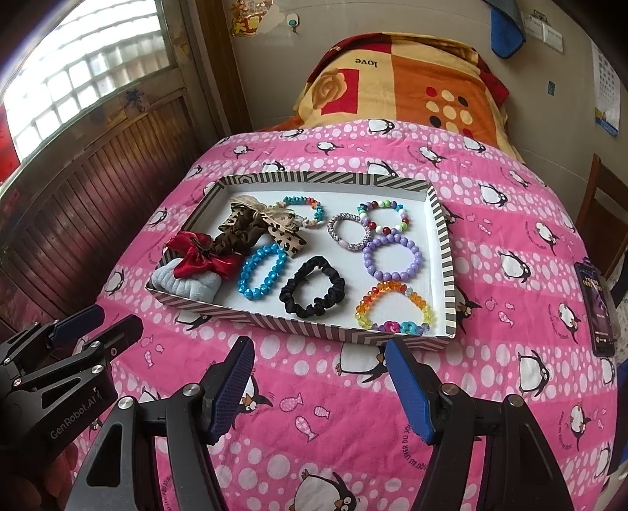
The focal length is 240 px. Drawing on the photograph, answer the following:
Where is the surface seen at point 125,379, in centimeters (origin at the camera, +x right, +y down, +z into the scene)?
(-22.9, 12.1, 20.5)

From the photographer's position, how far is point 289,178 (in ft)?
1.116

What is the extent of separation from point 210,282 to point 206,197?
0.535 feet

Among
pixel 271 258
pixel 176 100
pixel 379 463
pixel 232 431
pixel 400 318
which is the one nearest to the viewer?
pixel 379 463

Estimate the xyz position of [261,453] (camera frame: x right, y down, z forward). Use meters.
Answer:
(-0.046, 0.148, 0.163)

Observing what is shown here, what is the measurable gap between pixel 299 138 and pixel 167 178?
380 mm

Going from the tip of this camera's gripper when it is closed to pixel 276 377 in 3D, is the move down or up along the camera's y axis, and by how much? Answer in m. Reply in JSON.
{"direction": "down", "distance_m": 0.052}

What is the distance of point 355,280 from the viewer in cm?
25.2

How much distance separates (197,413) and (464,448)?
8.0 cm

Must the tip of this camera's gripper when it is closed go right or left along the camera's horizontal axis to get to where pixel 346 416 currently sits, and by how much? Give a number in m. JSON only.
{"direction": "right", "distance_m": 0.024}

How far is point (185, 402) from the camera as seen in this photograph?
64mm

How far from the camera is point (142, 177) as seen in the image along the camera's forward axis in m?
0.444

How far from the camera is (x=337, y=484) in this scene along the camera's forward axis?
0.466 feet

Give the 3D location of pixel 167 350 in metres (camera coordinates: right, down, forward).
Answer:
(-0.167, 0.081, 0.228)

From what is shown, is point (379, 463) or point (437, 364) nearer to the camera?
point (379, 463)

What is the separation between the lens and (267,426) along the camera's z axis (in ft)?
0.583

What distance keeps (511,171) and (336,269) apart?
415 mm

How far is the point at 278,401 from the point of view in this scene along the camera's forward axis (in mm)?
190

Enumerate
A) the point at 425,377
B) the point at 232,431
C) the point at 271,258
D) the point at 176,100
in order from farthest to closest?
the point at 176,100 → the point at 271,258 → the point at 232,431 → the point at 425,377

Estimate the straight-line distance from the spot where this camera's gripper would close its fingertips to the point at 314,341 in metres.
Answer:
0.093

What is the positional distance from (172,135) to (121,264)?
1.342 feet

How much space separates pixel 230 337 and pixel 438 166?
0.404 meters

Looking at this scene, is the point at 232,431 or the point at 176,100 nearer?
the point at 232,431

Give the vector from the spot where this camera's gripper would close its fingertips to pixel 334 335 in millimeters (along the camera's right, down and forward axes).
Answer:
(15, 12, 75)

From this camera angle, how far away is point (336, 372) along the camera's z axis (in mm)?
201

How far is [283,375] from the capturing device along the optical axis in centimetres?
20.4

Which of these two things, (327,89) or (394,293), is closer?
(394,293)
